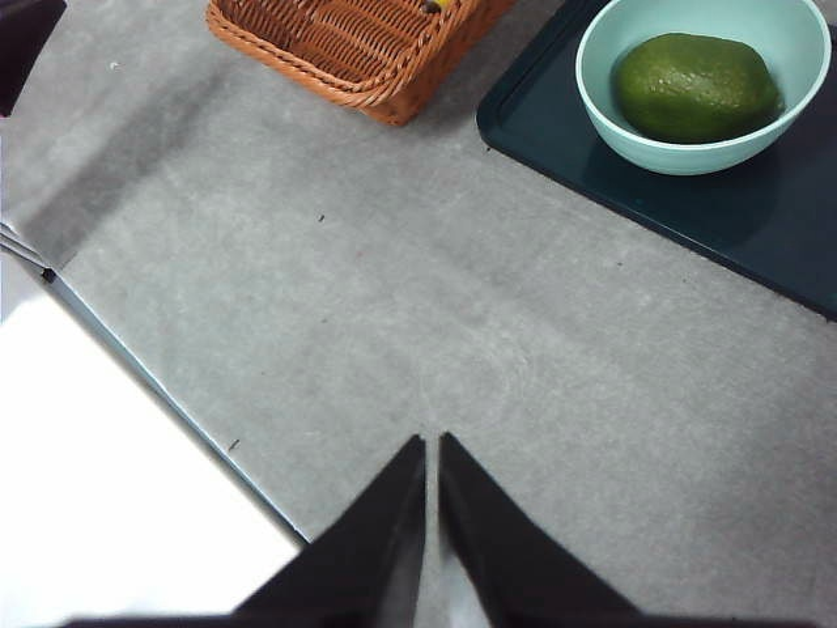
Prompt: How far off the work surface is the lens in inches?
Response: 12.3 inches

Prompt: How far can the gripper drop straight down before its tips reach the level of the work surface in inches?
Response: 7.6 inches

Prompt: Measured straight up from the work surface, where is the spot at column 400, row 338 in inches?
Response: 0.0 inches

